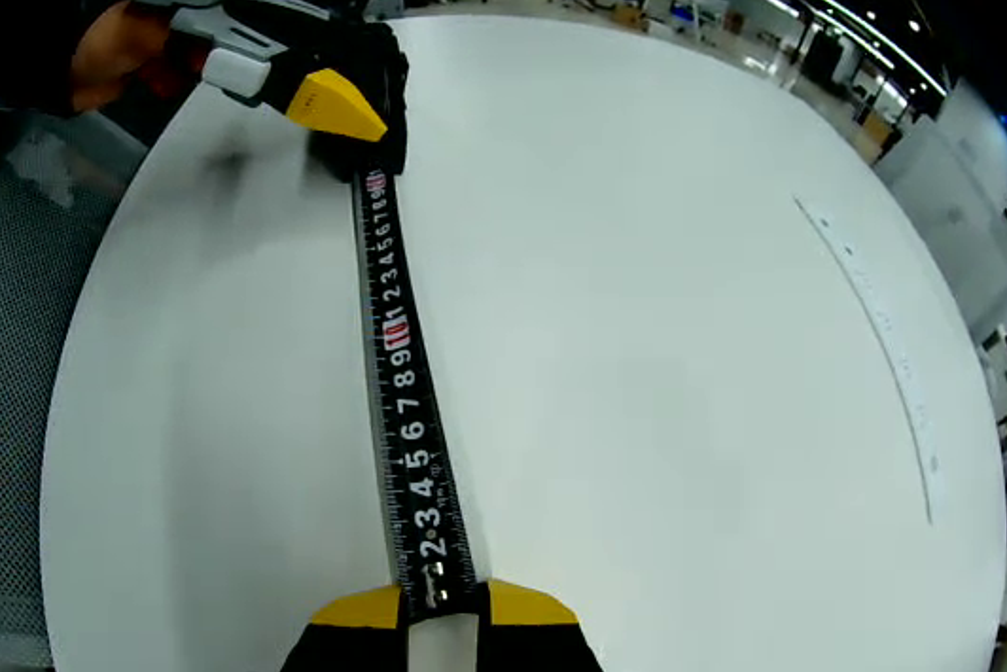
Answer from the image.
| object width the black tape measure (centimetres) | 2.2 |
